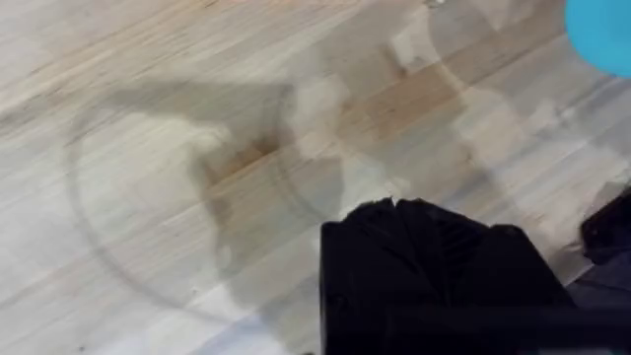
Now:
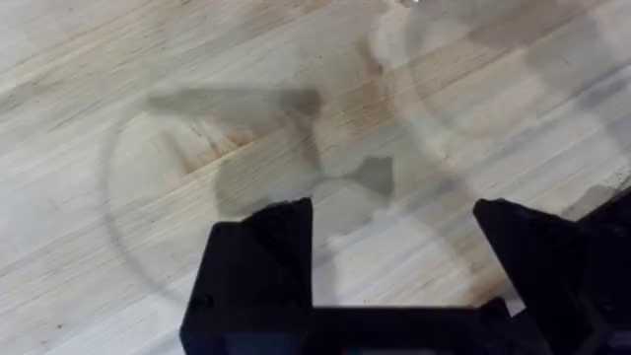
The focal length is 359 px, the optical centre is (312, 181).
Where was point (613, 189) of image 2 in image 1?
[623, 186]
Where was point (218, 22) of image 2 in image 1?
[242, 25]
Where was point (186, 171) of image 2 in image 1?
[212, 181]
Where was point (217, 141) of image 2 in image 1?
[242, 150]
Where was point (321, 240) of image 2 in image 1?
hidden
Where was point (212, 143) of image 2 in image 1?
[237, 152]
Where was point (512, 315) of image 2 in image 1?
hidden
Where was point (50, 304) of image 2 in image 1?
[72, 326]
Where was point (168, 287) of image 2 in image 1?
[193, 302]
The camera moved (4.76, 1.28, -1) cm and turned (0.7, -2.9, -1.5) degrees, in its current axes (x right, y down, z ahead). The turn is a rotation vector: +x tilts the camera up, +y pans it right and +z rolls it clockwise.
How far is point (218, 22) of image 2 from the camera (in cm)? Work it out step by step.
Match in image 1: (242, 25)
Lens distortion: small
Corrected for the turn = (242, 25) rotated by (-0.7, 2.9, 1.5) degrees = (265, 30)
Parallax in x = 265 − 218 = 47 px
Pixels from centre = 265 − 312 = -47 px
Depth = (focal length × move right − pixels from centre × move ahead) / parallax = (359 × 4.76 − (-47) × (-1)) / 47 = (1708.84 − 47) / 47 = 1661.84 / 47 = 35.4 cm
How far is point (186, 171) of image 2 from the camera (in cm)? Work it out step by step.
Match in image 1: (212, 181)
Lens distortion: small
Corrected for the turn = (212, 181) rotated by (-0.7, 2.9, 1.5) degrees = (231, 183)
Parallax in x = 231 − 186 = 45 px
Pixels from centre = 231 − 312 = -81 px
Depth = (focal length × move right − pixels from centre × move ahead) / parallax = (359 × 4.76 − (-81) × (-1)) / 45 = (1708.84 − 81) / 45 = 1627.84 / 45 = 36.2 cm
